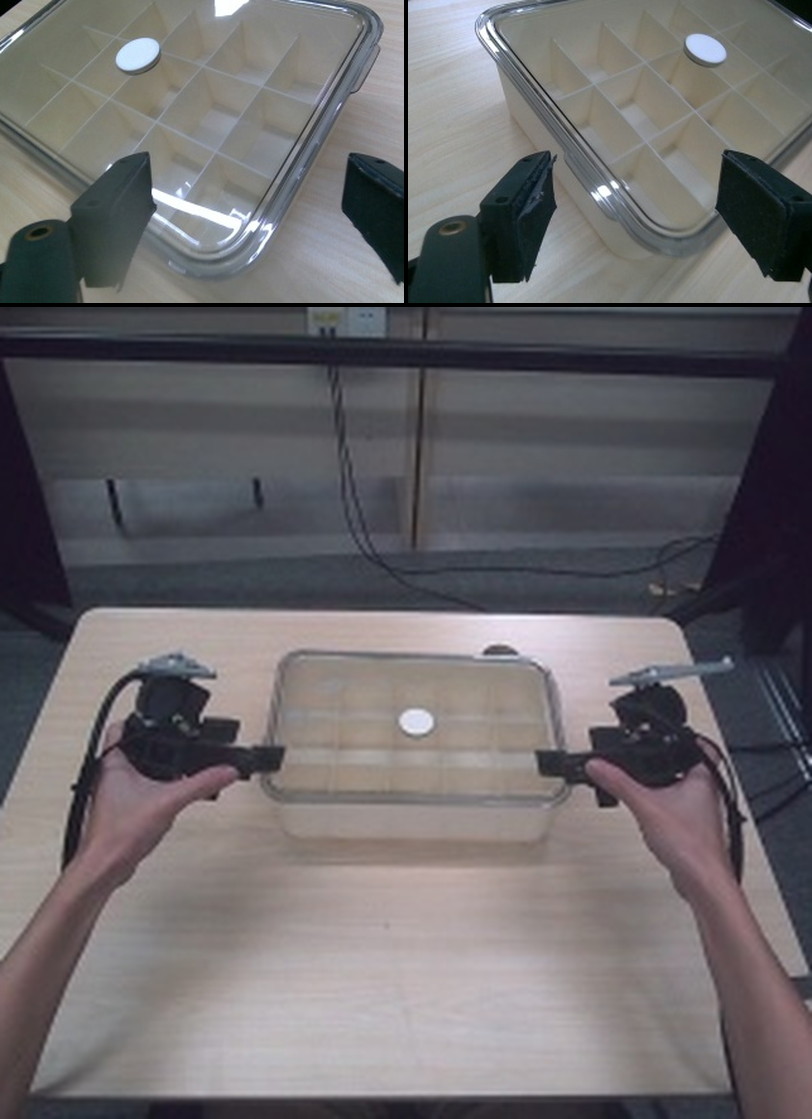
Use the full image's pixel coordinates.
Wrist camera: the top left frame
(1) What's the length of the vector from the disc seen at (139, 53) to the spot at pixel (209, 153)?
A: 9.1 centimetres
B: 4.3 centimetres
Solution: A
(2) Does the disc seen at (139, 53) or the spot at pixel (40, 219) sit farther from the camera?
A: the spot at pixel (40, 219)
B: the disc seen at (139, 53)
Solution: A
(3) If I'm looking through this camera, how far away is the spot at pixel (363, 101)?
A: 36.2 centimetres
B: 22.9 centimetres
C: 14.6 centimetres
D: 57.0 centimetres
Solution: B
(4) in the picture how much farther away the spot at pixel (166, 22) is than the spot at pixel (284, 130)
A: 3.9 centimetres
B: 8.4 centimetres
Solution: B
